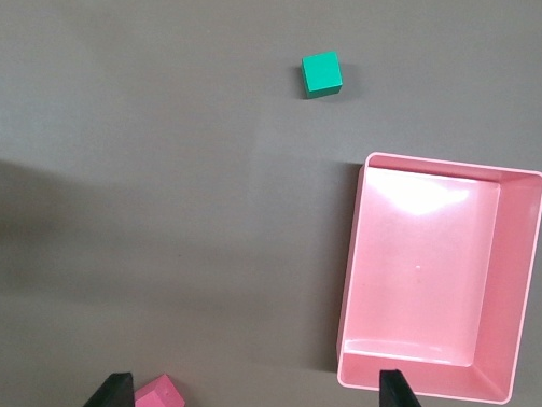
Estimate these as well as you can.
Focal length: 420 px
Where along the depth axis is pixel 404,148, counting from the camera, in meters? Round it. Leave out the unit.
0.64
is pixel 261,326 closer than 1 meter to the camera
yes
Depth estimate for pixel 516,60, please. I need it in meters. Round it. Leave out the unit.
0.63
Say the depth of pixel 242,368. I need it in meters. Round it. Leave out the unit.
0.67
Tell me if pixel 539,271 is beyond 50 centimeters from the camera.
yes
